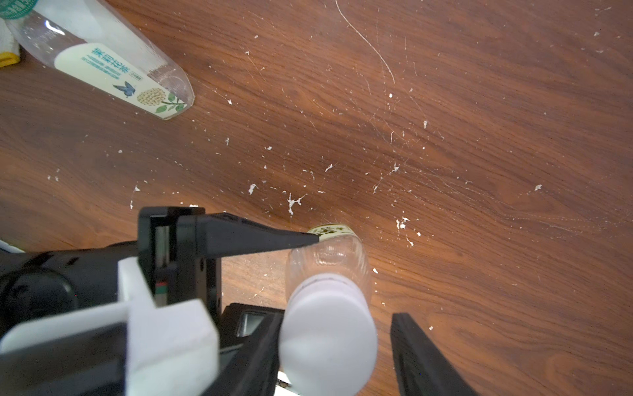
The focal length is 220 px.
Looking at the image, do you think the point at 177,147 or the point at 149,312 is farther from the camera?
the point at 177,147

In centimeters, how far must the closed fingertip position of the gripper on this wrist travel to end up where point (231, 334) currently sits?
8.2

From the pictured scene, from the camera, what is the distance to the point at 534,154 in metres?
0.30

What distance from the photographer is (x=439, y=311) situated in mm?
293

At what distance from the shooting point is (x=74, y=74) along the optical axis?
0.642 ft

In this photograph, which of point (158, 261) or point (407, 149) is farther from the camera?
point (407, 149)

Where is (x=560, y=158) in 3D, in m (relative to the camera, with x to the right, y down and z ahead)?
(0.318, -0.053, 0.301)

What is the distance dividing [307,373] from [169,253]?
93 millimetres

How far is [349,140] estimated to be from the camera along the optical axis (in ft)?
0.99

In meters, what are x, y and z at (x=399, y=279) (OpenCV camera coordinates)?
(0.096, 0.099, 0.295)

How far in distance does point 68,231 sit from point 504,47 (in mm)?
643

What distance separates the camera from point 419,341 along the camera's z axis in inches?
2.98

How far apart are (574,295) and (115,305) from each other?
1.516ft

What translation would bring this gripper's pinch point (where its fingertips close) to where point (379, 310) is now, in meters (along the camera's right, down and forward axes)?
(0.069, 0.087, 0.198)

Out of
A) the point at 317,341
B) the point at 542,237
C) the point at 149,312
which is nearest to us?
the point at 149,312

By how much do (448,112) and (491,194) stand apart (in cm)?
12.0

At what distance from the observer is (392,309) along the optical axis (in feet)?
0.96

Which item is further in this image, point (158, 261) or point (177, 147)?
point (177, 147)

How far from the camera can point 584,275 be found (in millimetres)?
294

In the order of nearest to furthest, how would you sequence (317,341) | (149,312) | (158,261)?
(149,312) < (317,341) < (158,261)

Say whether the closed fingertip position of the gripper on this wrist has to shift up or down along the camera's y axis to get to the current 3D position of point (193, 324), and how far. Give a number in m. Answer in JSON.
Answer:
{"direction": "up", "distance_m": 0.018}

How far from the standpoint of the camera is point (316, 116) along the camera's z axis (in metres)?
0.30

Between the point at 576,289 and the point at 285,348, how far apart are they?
0.41m

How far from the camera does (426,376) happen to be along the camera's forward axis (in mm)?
65

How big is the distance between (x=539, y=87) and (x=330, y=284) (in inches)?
15.88

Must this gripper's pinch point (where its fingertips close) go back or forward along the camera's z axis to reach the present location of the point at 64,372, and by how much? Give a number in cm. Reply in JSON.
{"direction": "back", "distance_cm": 5.0}

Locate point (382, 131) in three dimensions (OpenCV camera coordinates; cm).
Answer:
(7.6, -8.6, 30.4)
